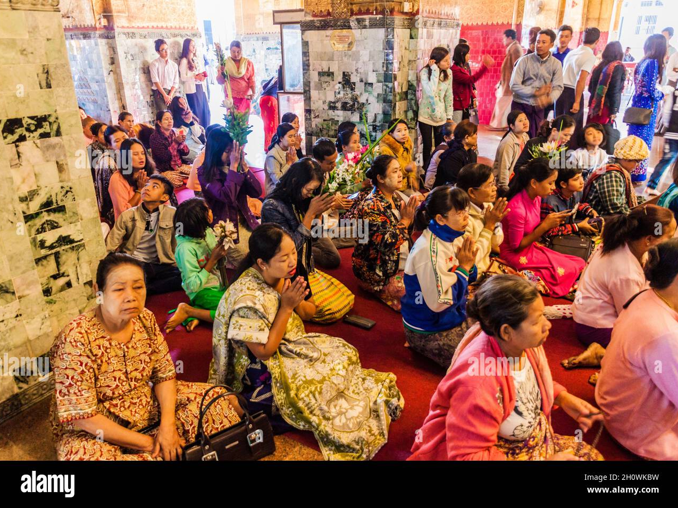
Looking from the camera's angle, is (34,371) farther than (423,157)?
No

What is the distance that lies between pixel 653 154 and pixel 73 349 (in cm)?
879

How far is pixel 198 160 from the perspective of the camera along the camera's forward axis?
537cm

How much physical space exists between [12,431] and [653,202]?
5.98 m

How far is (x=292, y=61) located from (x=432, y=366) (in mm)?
6461

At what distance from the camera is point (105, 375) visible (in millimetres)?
2197

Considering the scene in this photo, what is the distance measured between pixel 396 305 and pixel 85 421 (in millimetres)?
2550

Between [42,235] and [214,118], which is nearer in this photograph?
[42,235]

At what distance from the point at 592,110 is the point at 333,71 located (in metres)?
3.66

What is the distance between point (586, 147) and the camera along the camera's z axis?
541 centimetres

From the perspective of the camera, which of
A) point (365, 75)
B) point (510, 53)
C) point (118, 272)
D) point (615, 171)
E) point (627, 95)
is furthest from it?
point (627, 95)

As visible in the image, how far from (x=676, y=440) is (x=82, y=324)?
2680mm

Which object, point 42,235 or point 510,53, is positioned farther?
point 510,53

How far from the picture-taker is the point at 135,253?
4339mm

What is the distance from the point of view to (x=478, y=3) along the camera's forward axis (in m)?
10.6

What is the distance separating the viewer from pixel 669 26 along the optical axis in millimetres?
9022

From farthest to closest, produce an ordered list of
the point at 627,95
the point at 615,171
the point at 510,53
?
the point at 627,95 → the point at 510,53 → the point at 615,171

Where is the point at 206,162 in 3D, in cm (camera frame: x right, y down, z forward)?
(-122, -85, 473)

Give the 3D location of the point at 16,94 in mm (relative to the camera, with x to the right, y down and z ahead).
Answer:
(-1653, -819, 2628)

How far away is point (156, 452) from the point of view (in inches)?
87.4

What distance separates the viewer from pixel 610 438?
271 cm

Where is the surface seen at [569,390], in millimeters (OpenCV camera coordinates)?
(1406, 836, 3127)

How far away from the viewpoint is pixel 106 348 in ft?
7.13
